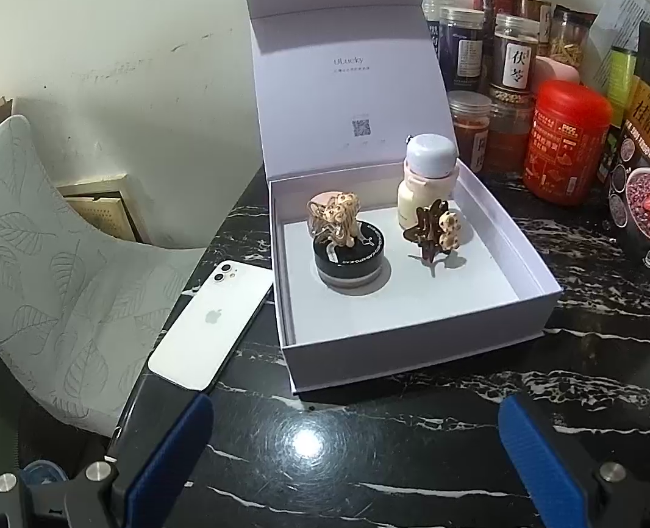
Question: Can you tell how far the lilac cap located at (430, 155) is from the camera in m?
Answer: 0.337 m

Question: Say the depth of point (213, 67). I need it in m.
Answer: 0.609 m

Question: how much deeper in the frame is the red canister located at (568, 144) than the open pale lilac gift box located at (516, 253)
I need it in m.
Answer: 0.049 m

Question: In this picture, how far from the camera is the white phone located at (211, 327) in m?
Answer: 0.331 m

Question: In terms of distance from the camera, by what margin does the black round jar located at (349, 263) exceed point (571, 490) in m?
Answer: 0.275 m

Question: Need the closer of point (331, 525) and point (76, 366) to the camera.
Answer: Point (331, 525)

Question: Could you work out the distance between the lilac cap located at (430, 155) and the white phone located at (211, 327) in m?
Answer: 0.260 m

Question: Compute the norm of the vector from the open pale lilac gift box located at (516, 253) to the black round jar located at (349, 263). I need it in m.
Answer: 0.158 m

